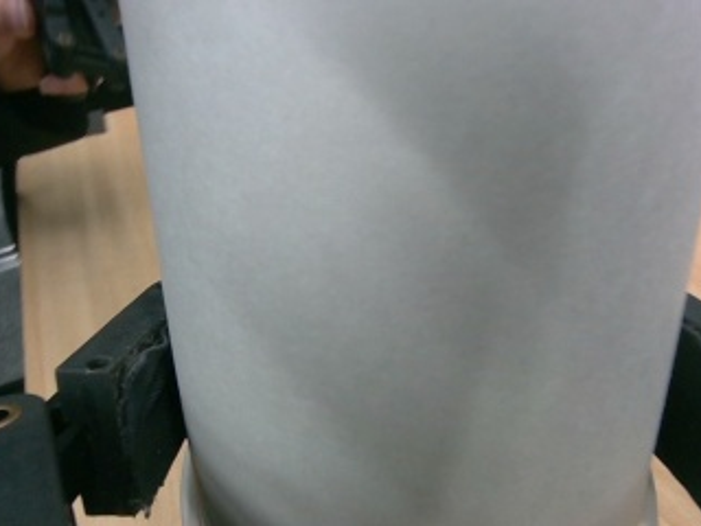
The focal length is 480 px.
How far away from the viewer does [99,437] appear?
0.064 meters

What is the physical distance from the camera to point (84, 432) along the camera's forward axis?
2.48 inches

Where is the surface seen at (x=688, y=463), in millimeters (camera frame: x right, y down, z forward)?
(52, 31, 71)

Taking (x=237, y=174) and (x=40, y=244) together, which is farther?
(x=40, y=244)

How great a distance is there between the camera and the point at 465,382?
5.0 centimetres

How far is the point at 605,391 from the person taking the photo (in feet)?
0.178

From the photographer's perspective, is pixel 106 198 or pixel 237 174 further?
pixel 106 198

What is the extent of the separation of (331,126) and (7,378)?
1230mm

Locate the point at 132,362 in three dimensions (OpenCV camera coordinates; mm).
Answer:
(-30, 14, 67)

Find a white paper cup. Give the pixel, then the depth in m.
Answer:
(428, 250), 0.045 m

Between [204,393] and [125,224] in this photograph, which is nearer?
[204,393]

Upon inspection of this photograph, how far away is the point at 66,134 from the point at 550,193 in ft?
1.209

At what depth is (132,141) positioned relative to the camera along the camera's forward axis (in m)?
0.443

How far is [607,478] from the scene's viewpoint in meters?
0.061

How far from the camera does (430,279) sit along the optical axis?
0.046 meters

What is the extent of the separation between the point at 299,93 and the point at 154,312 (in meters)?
0.051

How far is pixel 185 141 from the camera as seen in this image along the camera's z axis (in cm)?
4.9

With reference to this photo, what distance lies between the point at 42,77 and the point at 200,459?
11.71 inches
